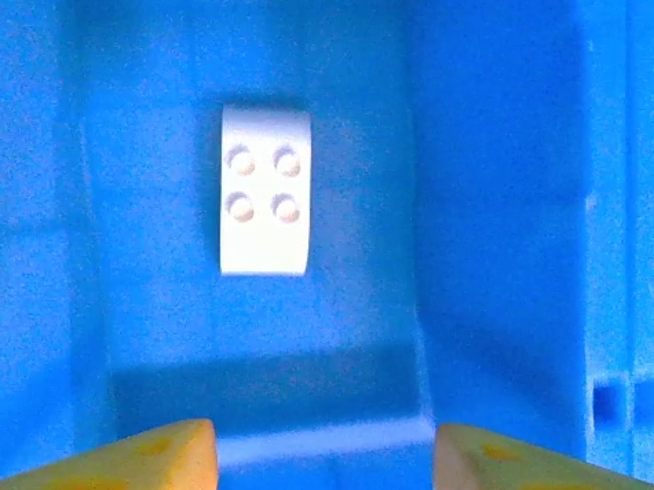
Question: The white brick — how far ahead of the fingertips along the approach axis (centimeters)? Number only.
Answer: 11.2

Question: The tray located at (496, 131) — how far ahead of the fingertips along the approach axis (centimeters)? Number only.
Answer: 8.2

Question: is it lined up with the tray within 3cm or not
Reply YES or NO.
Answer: NO.

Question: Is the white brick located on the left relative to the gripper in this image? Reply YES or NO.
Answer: YES.

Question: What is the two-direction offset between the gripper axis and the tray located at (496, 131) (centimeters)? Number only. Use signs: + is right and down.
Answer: 4.7, -3.5

